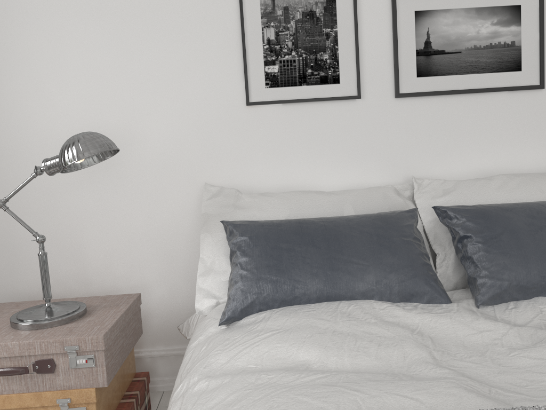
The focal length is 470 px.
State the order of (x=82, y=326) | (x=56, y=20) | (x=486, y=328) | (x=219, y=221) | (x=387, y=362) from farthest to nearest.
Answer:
(x=56, y=20)
(x=219, y=221)
(x=82, y=326)
(x=486, y=328)
(x=387, y=362)

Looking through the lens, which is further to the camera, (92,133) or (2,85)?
(2,85)

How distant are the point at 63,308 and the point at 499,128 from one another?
6.91 feet

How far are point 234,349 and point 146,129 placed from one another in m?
1.23

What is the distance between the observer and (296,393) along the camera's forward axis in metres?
1.13

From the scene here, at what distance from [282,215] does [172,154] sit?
25.7 inches

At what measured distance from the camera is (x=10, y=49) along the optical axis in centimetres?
219

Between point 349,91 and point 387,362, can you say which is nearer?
point 387,362

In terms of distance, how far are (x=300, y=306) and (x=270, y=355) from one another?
269mm

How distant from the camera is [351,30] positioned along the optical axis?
222 centimetres

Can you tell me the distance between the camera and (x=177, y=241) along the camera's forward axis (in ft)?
7.54

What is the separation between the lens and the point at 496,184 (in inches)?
80.5

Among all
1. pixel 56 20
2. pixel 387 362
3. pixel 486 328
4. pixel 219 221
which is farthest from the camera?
pixel 56 20

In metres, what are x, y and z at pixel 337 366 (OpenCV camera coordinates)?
(0.18, 0.45, 1.31)

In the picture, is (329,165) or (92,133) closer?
(92,133)

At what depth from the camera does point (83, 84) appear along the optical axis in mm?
2211

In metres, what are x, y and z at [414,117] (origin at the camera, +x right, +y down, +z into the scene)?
(0.68, -0.42, 2.27)

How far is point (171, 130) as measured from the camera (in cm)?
225

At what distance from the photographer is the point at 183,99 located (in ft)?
7.33

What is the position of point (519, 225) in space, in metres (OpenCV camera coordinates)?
(0.92, 0.07, 1.77)

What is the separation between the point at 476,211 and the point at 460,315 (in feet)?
1.67

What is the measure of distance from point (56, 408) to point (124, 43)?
5.12 feet

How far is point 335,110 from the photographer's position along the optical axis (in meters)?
2.26
